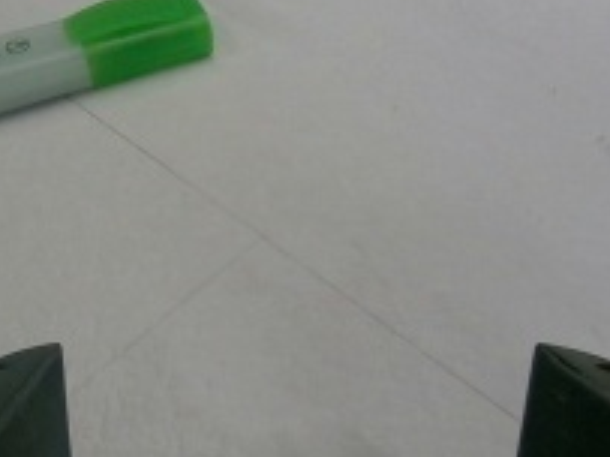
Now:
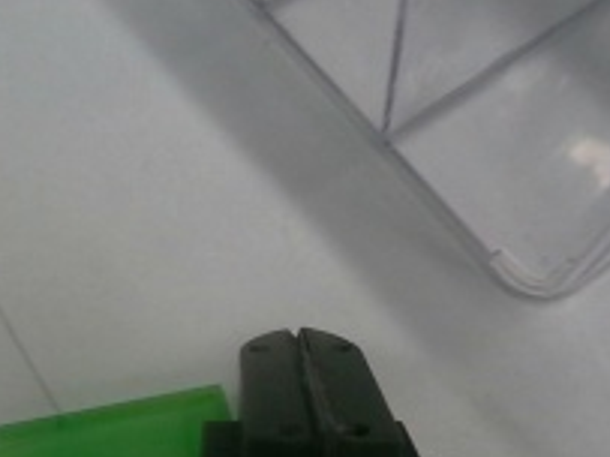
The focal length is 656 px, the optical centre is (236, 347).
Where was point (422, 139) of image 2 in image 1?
out of view
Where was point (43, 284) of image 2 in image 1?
[3, 21]
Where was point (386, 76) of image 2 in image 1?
out of view
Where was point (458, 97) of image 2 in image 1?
out of view
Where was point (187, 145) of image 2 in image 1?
out of view
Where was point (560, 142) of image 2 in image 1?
out of view
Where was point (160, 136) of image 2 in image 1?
out of view
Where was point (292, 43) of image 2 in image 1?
out of view
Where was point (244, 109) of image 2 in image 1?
out of view
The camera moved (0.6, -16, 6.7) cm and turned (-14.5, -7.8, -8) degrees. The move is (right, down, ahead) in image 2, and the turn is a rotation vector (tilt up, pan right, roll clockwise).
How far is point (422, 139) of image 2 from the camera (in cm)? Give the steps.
Match in image 1: out of view, so can't triangulate
Depth by eye ~ 12.5 cm
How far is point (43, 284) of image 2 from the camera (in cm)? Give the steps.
Match in image 1: (3, 21)
Lens distortion: small
Corrected for the turn = (3, 21) rotated by (14.5, 7.8, 8) degrees = (133, -233)
Parallax in y = -233 - 284 = -517 px
Pixels from centre = -233 - 347 = -580 px
Depth = (focal length * move down - pixels from centre * move ahead) / parallax = (656 * (-16) - (-580) * 6.7) / (-517) = (-10496 - (-3886)) / (-517) = -6610 / (-517) = 12.8 cm
